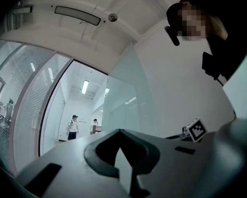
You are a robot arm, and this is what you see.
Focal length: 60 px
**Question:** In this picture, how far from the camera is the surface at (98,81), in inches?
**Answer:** 132.2in

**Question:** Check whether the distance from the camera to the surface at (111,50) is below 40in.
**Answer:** nope

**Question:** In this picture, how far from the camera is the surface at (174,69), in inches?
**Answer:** 22.9in

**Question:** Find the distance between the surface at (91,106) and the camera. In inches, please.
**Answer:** 166.1in

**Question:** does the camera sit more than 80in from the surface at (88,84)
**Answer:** yep

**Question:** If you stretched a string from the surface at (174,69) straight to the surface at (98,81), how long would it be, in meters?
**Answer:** 3.505m

